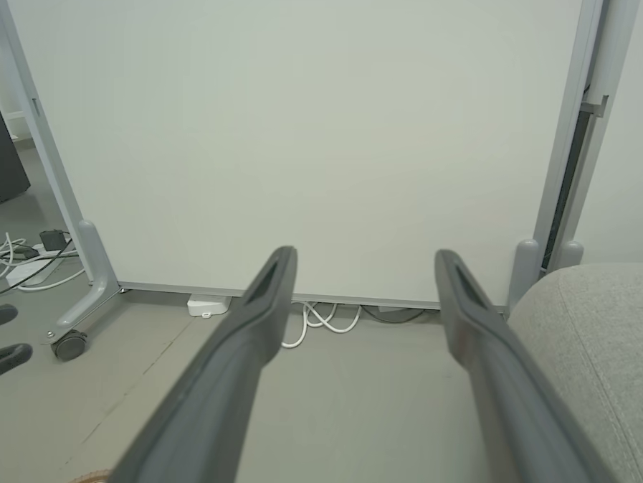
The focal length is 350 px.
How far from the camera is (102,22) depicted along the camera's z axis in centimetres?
63.4

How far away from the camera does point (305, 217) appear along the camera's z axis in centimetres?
71.9

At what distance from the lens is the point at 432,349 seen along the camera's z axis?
729mm

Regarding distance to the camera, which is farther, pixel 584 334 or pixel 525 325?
pixel 525 325

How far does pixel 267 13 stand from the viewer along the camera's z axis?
0.562 meters

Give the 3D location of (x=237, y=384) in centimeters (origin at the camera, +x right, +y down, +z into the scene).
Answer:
(-1.7, 2.8, 7.2)

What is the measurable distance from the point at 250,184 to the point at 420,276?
39.3cm

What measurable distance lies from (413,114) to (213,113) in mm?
361

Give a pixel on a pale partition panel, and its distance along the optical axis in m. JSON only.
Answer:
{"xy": [300, 128], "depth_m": 0.636}

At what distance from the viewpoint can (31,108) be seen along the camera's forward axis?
74.9 centimetres

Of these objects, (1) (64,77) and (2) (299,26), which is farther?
(1) (64,77)

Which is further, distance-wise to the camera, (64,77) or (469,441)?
(64,77)

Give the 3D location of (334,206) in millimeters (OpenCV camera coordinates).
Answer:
(25, -69, 692)

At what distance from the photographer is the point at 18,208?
183.2cm

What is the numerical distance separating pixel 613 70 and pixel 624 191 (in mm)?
206

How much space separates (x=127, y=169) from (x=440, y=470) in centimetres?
80.3

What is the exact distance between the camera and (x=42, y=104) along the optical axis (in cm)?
74.3

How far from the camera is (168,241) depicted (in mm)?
832
